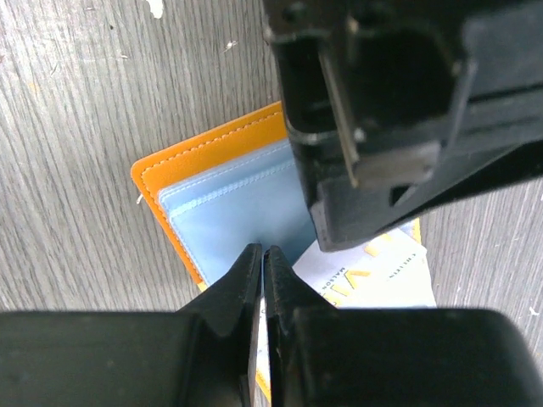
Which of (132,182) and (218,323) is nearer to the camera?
(218,323)

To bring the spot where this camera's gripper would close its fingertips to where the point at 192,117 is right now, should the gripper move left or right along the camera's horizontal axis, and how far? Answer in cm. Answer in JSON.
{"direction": "left", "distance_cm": 2.4}

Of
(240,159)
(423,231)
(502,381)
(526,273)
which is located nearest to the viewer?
(502,381)

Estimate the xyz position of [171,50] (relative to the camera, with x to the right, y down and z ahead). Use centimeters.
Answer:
(-3.2, -5.0, 11.9)

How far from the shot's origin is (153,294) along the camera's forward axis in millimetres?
156

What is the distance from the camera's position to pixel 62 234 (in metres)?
0.135

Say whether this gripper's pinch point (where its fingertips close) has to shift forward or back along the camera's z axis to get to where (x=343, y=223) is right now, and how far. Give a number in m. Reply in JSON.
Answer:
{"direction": "back", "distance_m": 0.042}

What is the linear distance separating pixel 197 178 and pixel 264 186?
25 mm

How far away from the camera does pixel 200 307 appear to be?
0.273ft

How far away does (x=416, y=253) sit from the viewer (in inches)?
6.36

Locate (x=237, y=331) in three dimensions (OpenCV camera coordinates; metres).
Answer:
(-0.006, 0.024, 0.068)

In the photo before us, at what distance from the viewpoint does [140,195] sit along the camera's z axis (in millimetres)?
137

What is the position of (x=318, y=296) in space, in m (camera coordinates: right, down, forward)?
(0.012, 0.023, 0.091)

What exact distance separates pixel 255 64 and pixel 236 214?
0.055 meters

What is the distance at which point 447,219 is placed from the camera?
0.593 feet

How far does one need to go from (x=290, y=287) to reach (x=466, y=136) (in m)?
0.059

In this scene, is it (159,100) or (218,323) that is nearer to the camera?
(218,323)

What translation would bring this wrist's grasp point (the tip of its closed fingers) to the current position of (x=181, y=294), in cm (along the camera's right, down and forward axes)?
(-3.5, 2.0, 1.1)

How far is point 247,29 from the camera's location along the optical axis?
12.2 cm

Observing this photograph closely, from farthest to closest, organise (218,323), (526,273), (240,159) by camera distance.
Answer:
(526,273) → (240,159) → (218,323)

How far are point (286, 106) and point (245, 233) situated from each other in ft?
0.310

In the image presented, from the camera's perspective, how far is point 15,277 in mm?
138

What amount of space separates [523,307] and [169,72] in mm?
245

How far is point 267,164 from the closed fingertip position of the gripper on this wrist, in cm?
3.7

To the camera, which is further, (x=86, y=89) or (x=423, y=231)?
(x=423, y=231)

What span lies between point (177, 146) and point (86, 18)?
47 mm

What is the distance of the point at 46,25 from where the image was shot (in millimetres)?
107
